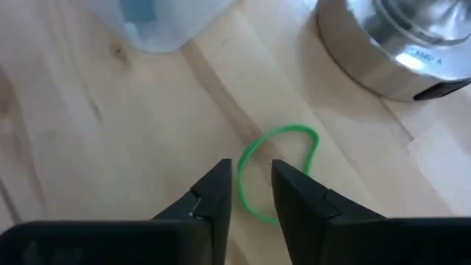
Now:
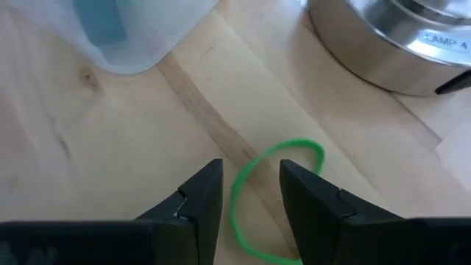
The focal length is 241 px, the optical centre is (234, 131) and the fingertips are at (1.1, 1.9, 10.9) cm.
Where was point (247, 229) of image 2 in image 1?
[250, 195]
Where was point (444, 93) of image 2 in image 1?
[421, 100]
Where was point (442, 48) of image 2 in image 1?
[422, 62]
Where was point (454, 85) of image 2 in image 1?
[429, 94]
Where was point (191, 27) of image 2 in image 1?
[211, 20]
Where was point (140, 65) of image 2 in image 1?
[166, 46]
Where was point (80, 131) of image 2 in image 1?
[110, 98]
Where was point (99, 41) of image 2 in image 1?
[135, 21]
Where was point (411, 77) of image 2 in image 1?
[396, 84]
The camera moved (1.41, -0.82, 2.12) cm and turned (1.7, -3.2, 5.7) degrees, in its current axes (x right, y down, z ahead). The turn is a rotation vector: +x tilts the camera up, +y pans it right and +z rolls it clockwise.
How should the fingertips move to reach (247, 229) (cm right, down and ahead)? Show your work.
In image 1: (250, 195)
Lens distortion: small
With the camera's turn undone = (250, 195) rotated by (-1.7, 3.2, -5.7) degrees = (270, 201)
Disparity in y = 201 - 229 = -28 px
Pixels from centre = 201 - 131 = 70 px
Depth = (focal length * move down - pixels from centre * move ahead) / disparity = (241 * (-0.82) - 70 * 2.12) / (-28) = (-197.62 - 148.4) / (-28) = -346.02 / (-28) = 12.4 cm
Right of the camera = (x - centre x) * depth / focal length = (247 - 234) * 12.4 / 241 = 0.7 cm
Down from the camera = (y - centre y) * depth / focal length = (229 - 131) * 12.4 / 241 = 5.0 cm
From the fingertips = (right, down, depth) - fingertips = (0.7, 5.0, 12.4) - (1.1, 1.9, 10.9) = (-0.4, 3.1, 1.5) cm
Between the fingers? no
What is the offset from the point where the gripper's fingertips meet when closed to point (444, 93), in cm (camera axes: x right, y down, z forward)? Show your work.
In image 1: (421, 100)
Lens distortion: small
With the camera's turn undone = (421, 100) rotated by (-1.7, 3.2, -5.7) degrees = (439, 86)
Disparity in y = 86 - 93 = -7 px, too small to triangulate
Depth by eye ~ 14.3 cm
Right of the camera ~ 12.7 cm
Down from the camera ~ -2.3 cm
From the fingertips = (right, down, depth) - fingertips = (12.7, -2.3, 14.3) - (1.1, 1.9, 10.9) = (11.6, -4.2, 3.4) cm
Between the fingers? no
